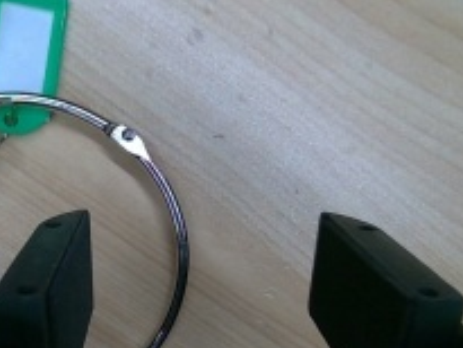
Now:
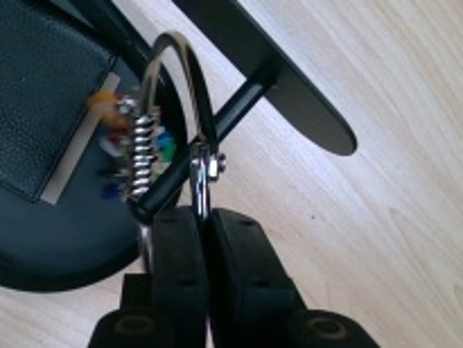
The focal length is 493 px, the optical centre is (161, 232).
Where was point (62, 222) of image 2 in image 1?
out of view
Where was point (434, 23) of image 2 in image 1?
out of view
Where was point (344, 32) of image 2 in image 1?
out of view
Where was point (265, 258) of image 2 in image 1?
on the gripper
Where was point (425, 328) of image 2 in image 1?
out of view
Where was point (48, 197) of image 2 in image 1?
out of view
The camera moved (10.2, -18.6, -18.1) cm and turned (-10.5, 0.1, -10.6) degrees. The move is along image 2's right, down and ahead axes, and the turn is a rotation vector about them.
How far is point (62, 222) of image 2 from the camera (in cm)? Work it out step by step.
Match in image 1: out of view, so can't triangulate
Estimated depth: about 28.8 cm
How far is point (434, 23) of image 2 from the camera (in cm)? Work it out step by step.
Match in image 1: out of view, so can't triangulate
Estimated depth: about 29.1 cm
